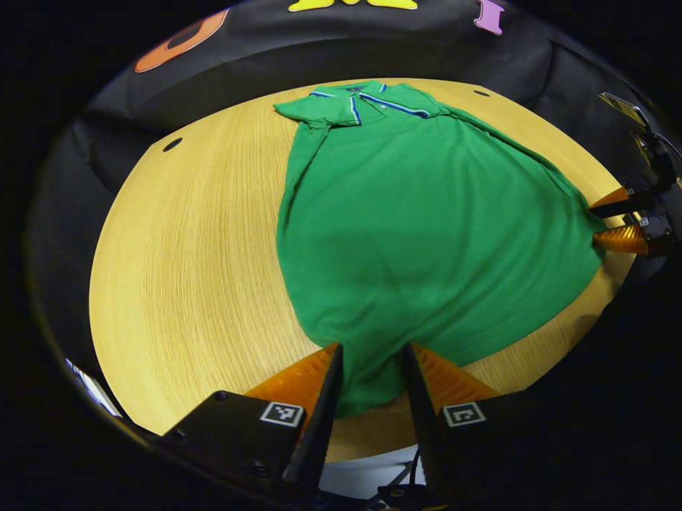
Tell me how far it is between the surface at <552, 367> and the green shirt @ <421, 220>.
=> 18.3 cm
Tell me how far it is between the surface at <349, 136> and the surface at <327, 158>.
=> 5.5 cm
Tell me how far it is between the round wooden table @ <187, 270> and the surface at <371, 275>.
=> 15.9 cm
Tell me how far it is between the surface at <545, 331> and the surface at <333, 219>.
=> 20.2 cm
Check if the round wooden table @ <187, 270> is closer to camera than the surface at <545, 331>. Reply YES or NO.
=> NO
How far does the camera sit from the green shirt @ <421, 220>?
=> 16.3 cm
